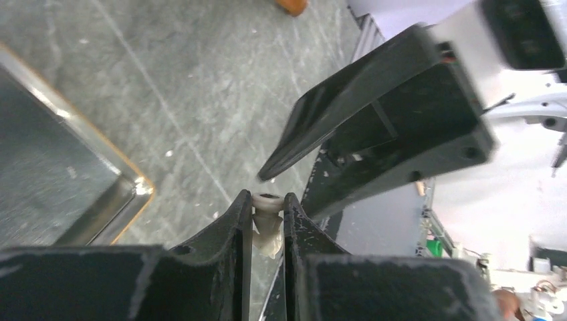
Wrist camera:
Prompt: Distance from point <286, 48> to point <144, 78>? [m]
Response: around 0.242 meters

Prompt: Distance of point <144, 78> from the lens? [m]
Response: around 0.304 meters

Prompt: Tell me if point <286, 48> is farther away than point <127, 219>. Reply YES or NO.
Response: YES

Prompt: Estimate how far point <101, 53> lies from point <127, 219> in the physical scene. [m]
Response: around 0.161 meters

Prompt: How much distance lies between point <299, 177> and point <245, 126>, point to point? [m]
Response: around 0.131 meters

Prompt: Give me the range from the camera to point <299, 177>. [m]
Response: around 0.473 meters

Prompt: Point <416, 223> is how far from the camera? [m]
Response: around 0.821 meters

